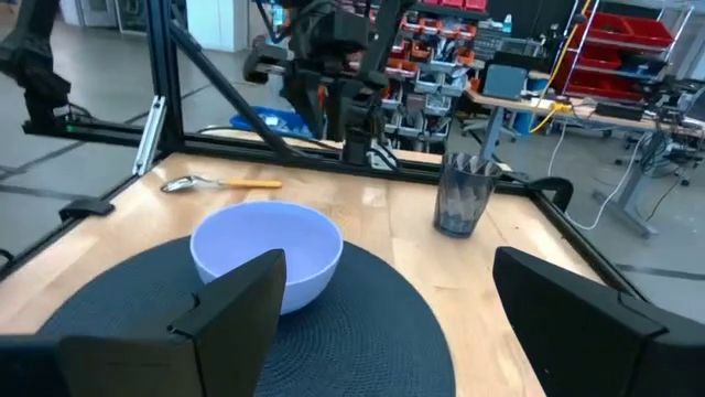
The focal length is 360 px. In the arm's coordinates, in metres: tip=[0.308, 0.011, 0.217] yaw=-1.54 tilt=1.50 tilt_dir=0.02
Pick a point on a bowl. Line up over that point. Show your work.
Bowl: at (256, 226)
Spot straight below the gripper: below the picture
Offset right in the picture: about -0.109 m
Offset up in the picture: about 0.274 m
Picture right, in the arm's axes = (cos(yaw), sin(yaw)) = (cos(-1.54), sin(-1.54)) = (0.031, -1.000)
Picture up, in the arm's axes = (-sin(yaw), cos(yaw)) = (1.000, 0.031)
Move = offset right * picture right + offset up * picture up = -0.109 * (0.031, -1.000) + 0.274 * (1.000, 0.031) = (0.271, 0.117) m
New position = tip + move = (0.308, 0.011) + (0.271, 0.117) = (0.579, 0.128) m
Distance to move = sqrt(0.271^2 + 0.117^2) = 0.295 m
Lined up before the move (within 0.02 m)? 0.295 >= 0.02, so no
